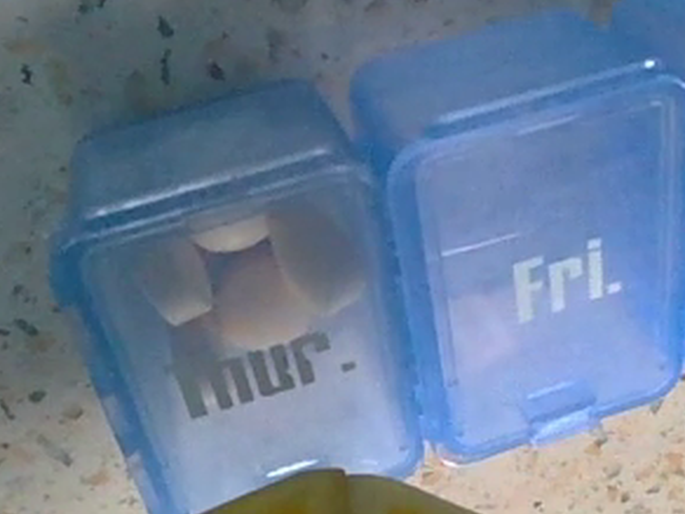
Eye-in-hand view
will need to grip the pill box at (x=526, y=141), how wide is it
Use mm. 27 mm
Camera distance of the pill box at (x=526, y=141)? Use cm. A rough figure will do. 8 cm
